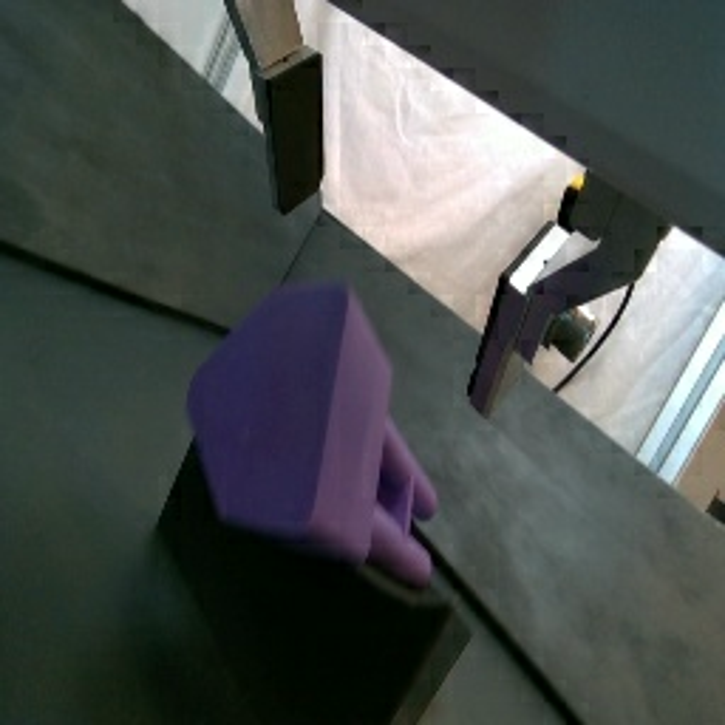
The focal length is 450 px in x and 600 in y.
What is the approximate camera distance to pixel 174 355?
354 mm

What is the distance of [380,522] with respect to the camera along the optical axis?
0.755 ft

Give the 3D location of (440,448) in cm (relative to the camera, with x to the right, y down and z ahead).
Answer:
(8.1, 5.9, 41.8)

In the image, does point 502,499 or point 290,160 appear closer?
point 290,160

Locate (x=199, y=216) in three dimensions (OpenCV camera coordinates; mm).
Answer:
(-155, -113, 445)

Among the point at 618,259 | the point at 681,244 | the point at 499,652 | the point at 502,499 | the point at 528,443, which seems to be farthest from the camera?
the point at 681,244

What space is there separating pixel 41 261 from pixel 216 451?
281 millimetres

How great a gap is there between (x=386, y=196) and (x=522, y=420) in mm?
377

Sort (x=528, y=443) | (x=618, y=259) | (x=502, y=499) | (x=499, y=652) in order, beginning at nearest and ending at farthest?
(x=618, y=259) → (x=499, y=652) → (x=502, y=499) → (x=528, y=443)

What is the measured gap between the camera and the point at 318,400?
11.5 centimetres

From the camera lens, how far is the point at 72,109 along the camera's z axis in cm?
34.6

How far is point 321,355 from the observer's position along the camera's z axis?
0.392 feet

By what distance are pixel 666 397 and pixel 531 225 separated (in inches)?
8.60

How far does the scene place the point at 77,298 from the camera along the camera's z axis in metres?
0.322

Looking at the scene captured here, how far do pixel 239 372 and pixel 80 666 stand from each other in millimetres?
87

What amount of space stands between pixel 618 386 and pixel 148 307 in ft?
1.672

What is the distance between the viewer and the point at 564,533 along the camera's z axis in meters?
0.373

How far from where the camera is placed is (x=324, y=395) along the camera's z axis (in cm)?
11.5

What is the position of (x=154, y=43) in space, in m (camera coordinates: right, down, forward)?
(-0.192, -0.232, 0.421)

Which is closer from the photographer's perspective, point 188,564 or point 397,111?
point 188,564

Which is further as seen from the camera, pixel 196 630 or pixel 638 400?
pixel 638 400

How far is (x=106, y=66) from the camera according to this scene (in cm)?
37.6

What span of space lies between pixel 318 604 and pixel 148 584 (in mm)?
72
